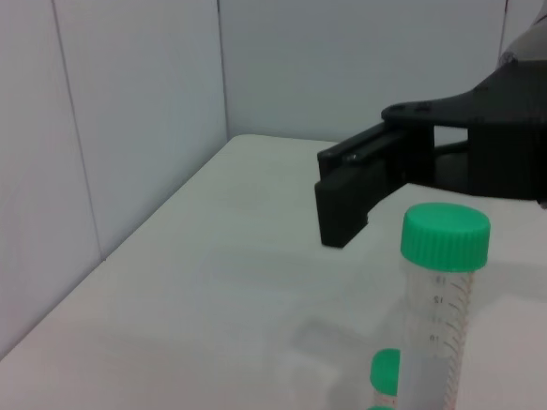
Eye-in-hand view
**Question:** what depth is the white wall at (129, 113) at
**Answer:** 60.9 cm.

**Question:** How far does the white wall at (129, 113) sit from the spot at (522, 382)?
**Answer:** 44.6 cm.

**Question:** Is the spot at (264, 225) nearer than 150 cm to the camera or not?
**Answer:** Yes.

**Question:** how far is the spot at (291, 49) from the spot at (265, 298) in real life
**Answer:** 44.6 cm.

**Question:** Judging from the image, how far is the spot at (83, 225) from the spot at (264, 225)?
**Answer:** 19.8 cm.

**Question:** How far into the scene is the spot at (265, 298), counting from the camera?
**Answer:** 52.3 cm.

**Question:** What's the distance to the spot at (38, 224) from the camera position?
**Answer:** 48.4 cm.

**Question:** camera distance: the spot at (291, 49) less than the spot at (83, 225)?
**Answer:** No.

